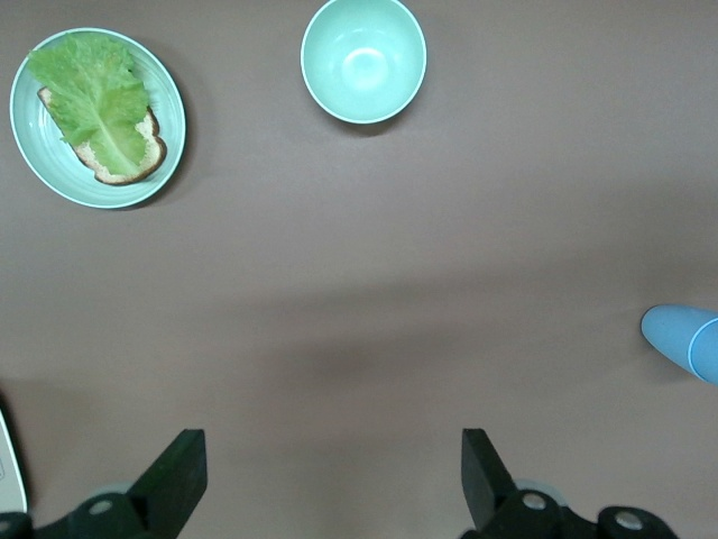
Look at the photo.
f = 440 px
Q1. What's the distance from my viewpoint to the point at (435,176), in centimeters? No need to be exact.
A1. 53

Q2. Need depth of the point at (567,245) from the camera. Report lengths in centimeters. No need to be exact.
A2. 55

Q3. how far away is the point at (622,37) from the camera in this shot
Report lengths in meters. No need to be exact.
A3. 0.51

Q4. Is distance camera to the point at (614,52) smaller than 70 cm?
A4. yes

